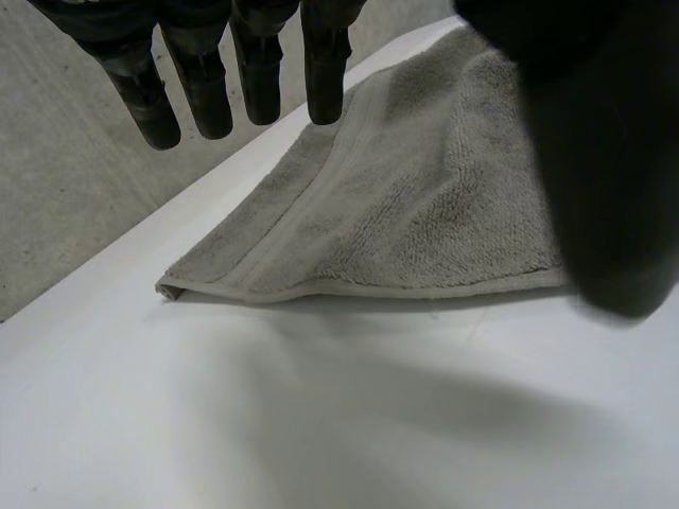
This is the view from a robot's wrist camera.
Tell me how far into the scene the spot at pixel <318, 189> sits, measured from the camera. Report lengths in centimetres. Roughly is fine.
about 34 centimeters
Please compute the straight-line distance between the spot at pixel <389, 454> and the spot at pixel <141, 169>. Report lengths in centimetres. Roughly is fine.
about 57 centimeters
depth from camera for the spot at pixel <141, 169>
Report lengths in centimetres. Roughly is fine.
about 59 centimeters
